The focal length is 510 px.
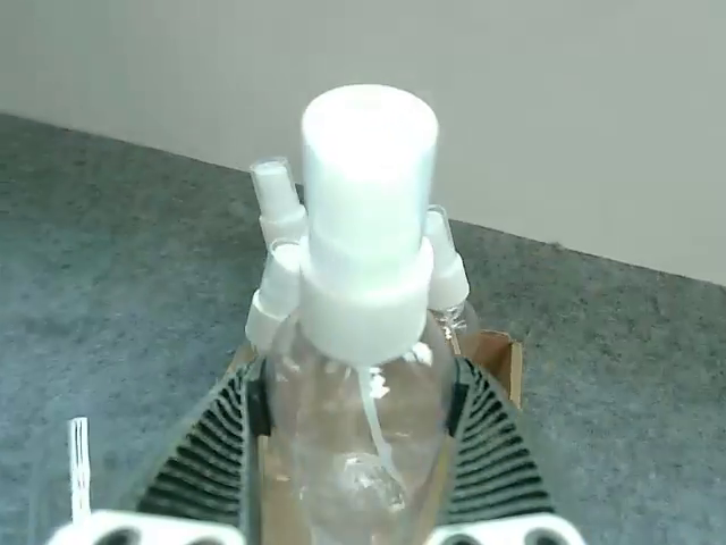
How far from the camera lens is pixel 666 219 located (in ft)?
1.22

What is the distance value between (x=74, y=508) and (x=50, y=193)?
292 millimetres

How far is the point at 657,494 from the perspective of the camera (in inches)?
10.86

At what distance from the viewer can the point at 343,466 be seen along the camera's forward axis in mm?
115

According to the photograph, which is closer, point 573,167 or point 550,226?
point 573,167

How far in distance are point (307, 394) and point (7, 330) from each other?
327 millimetres

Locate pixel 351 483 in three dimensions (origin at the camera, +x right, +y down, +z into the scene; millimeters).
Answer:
(-6, 49, 119)

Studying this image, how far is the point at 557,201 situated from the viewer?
39.0 cm

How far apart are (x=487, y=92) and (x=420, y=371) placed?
11.55 inches

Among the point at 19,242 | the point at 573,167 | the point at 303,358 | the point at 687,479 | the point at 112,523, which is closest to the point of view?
the point at 112,523

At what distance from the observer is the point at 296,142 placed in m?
0.43

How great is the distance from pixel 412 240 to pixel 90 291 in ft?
1.16

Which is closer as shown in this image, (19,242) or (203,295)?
(203,295)

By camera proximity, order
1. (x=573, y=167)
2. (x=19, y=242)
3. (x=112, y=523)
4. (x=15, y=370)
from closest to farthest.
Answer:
(x=112, y=523) < (x=15, y=370) < (x=573, y=167) < (x=19, y=242)

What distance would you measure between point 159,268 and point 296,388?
31.3cm

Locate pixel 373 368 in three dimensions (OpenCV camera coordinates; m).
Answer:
(0.000, 0.019, 0.102)

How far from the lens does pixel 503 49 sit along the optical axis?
0.33 metres

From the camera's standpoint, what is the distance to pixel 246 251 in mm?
401

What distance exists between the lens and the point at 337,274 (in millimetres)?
86

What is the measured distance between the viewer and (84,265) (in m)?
0.39

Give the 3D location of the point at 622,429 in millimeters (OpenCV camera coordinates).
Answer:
(145, 92, 303)

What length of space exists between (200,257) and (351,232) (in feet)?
1.12

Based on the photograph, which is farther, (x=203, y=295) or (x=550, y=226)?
(x=550, y=226)
